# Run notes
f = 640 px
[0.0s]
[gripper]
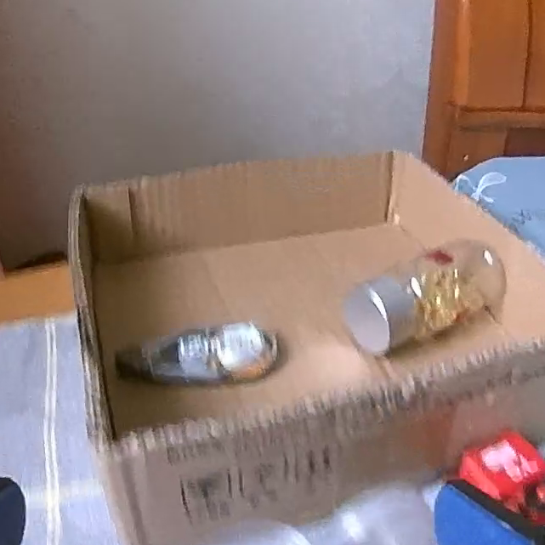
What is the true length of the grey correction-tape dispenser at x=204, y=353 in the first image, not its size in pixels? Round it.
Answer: 9 centimeters.
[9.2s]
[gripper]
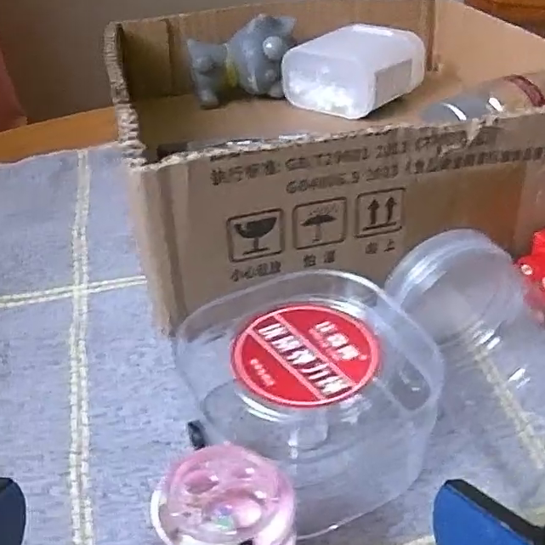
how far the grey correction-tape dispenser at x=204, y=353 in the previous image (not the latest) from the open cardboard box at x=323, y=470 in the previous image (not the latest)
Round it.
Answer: It's about 10 centimeters.
